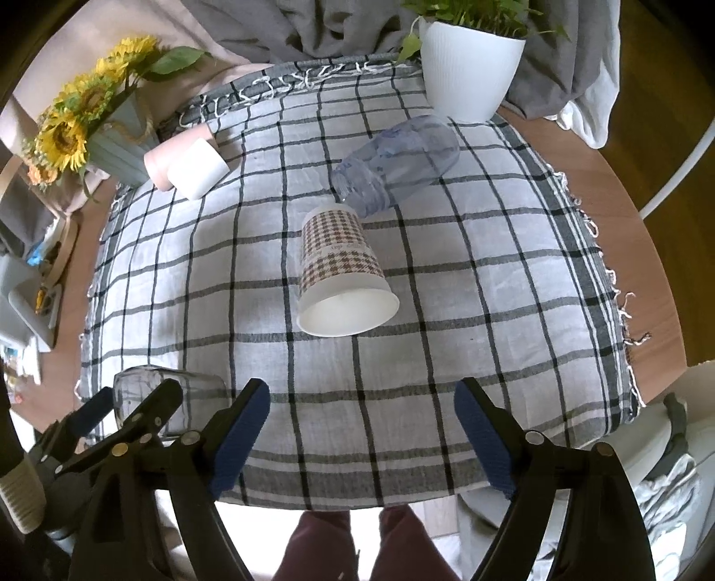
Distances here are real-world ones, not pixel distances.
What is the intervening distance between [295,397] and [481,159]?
1.093 feet

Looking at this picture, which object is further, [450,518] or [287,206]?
[450,518]

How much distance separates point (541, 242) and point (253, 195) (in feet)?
1.072

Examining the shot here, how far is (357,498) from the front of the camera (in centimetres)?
18.6

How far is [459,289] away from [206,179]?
0.314 meters

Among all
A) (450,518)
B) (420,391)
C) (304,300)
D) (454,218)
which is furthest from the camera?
(450,518)

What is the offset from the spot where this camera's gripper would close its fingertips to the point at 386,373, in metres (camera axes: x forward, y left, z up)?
(0.087, -0.019, -0.017)

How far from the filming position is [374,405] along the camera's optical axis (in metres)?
0.209

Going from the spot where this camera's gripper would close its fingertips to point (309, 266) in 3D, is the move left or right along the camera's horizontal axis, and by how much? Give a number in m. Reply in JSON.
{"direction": "left", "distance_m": 0.038}

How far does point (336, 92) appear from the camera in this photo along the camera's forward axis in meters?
0.350

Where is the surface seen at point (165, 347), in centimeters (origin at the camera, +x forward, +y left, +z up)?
(24.0, 21.1, -4.3)

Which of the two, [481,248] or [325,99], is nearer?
[481,248]

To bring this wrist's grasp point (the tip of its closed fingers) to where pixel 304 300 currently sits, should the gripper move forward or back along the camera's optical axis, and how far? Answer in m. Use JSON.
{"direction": "forward", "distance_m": 0.051}

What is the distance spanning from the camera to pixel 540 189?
260 millimetres

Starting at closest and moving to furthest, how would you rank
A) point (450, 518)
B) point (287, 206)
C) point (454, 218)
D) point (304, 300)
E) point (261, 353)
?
point (304, 300), point (261, 353), point (454, 218), point (287, 206), point (450, 518)

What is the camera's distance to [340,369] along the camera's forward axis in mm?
221

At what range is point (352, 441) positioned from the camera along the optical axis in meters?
0.201

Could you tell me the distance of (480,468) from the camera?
0.184 m

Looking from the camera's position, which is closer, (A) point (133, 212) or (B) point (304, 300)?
(B) point (304, 300)

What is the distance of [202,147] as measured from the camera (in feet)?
0.820

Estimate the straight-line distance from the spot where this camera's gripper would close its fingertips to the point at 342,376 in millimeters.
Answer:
93

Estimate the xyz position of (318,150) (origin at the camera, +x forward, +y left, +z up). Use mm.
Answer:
(304, 54, 197)

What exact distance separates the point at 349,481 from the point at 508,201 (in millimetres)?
317

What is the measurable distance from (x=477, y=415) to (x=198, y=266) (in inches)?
11.73

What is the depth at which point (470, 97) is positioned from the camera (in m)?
0.265

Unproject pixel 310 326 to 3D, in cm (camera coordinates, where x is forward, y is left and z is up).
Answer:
(19.9, 3.7, -1.4)

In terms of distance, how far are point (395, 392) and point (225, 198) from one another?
29.4cm
